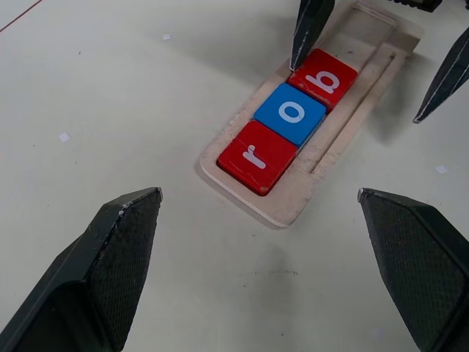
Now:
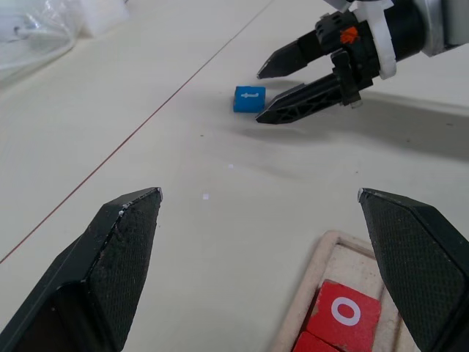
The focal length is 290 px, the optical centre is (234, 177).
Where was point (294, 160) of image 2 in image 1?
out of view
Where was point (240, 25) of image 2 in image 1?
out of view
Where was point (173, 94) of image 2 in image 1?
out of view
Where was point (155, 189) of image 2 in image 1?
on the gripper
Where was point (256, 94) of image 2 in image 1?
out of view
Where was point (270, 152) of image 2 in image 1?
out of view
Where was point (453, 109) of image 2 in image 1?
out of view
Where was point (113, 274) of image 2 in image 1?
on the gripper
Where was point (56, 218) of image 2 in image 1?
out of view
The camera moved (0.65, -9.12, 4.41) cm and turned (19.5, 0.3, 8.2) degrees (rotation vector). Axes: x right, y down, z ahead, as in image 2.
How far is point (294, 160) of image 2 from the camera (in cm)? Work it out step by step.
Same point in image 1: out of view, so can't triangulate
Depth by eye ≈ 21.4 cm
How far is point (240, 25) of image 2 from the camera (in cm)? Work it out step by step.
Same point in image 1: out of view, so can't triangulate
Depth by eye ≈ 38.8 cm
